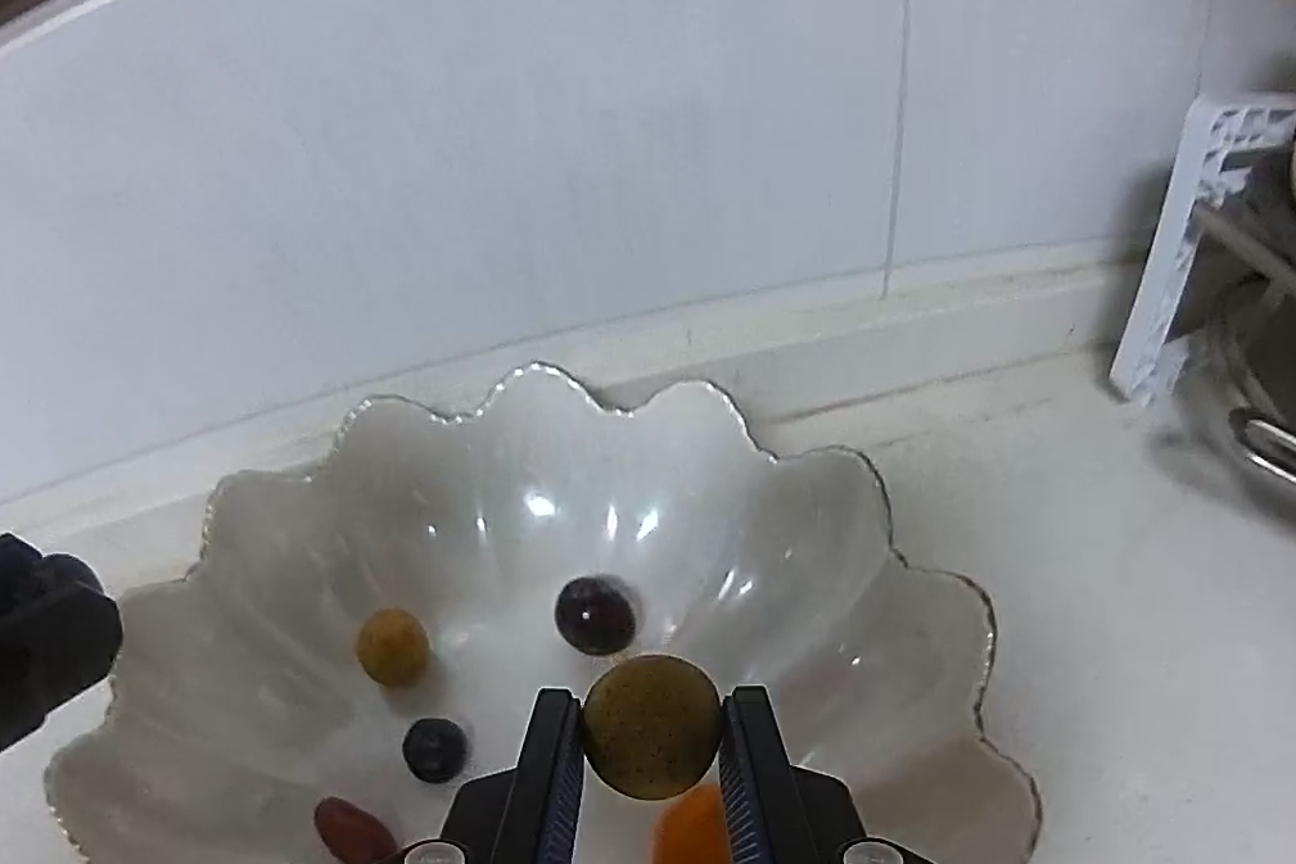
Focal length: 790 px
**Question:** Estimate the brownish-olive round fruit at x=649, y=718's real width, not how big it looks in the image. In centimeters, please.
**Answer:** roughly 2.0 centimeters

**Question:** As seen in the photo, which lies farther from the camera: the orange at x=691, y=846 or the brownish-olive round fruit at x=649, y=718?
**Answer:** the orange

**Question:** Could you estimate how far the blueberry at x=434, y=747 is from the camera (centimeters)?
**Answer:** roughly 24.4 centimeters

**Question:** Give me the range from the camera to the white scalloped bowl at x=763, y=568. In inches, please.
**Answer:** roughly 10.4 inches

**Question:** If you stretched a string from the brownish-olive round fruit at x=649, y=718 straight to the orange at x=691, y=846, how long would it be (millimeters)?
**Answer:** roughly 108 millimeters

